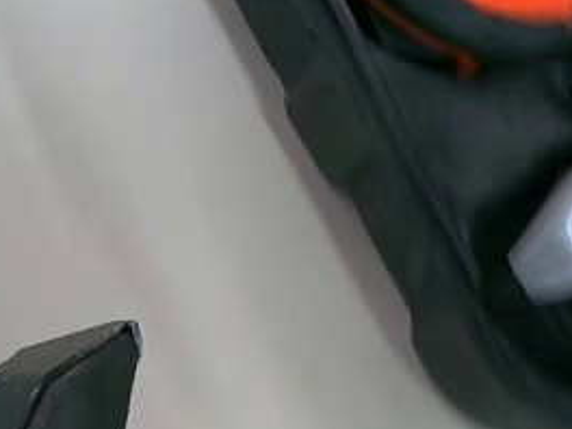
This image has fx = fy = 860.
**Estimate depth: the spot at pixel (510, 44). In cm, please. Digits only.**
14.8

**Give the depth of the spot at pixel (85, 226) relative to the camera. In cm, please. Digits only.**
14.3

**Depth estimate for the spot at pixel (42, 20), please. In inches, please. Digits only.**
6.1

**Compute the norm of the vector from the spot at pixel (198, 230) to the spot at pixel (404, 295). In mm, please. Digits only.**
38

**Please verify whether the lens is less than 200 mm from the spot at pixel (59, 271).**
yes

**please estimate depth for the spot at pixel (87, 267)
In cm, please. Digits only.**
14.0

